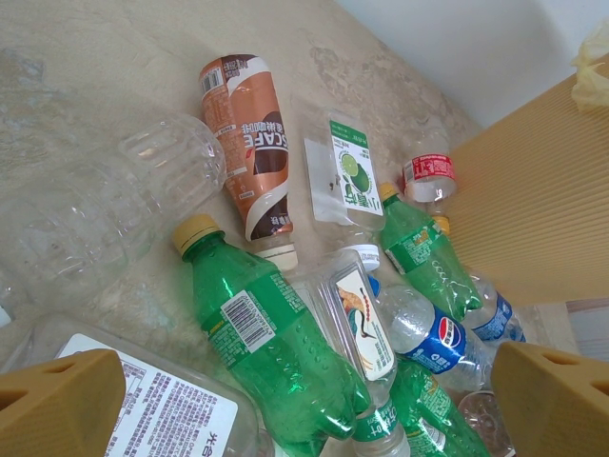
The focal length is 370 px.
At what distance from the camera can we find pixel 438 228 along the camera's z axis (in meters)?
0.388

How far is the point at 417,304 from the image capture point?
1.073 feet

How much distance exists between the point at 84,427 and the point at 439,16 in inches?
26.37

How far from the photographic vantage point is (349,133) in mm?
366

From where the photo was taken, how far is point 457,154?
1.627 ft

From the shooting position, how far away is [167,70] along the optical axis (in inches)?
11.93

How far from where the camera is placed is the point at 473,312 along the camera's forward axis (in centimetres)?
41.8

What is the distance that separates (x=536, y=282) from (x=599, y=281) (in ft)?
0.189

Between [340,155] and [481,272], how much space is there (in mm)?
236

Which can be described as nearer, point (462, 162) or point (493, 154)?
point (493, 154)

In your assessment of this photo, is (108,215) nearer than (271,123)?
Yes

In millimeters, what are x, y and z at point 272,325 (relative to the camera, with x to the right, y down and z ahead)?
(-16, 55, 206)

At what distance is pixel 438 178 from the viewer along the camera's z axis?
434 millimetres

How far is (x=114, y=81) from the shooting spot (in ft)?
0.884

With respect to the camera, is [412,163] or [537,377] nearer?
[537,377]

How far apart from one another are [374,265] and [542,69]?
579 millimetres

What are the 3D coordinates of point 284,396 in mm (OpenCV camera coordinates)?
(-9, 93, 202)
